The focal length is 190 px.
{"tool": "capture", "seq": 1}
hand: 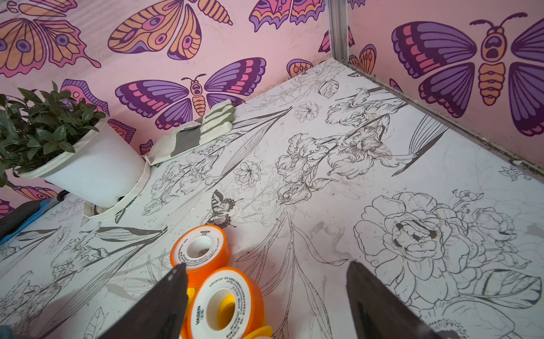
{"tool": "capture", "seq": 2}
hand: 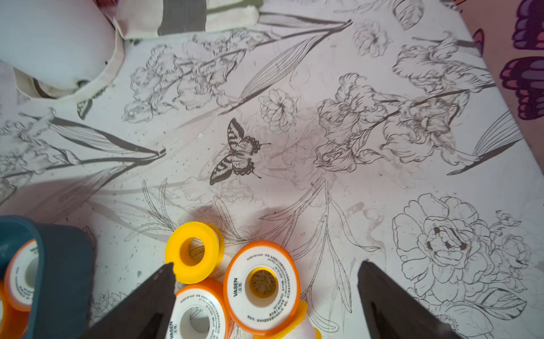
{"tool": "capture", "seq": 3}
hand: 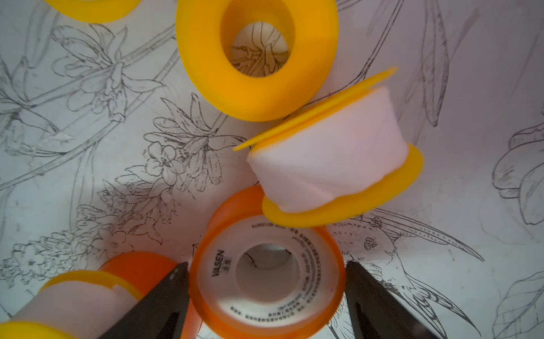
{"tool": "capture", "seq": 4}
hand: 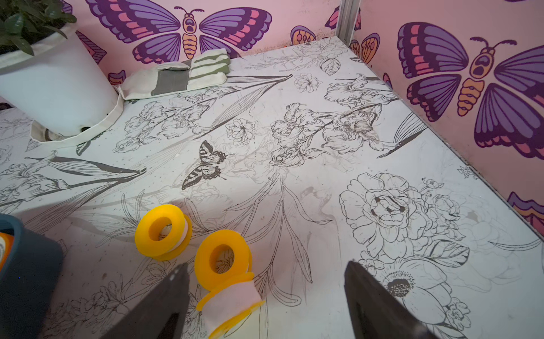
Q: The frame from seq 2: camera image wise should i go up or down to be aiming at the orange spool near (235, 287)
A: Nudge it down.
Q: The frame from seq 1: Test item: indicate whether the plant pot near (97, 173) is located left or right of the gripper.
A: Left.
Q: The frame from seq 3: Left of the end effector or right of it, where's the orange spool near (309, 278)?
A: Easy: right.
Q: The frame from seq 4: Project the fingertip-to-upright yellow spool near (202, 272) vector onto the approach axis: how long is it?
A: Looks like 6.8 cm.
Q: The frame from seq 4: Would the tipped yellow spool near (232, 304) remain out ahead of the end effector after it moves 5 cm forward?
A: No.
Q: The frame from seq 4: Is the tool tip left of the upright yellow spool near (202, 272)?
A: No.
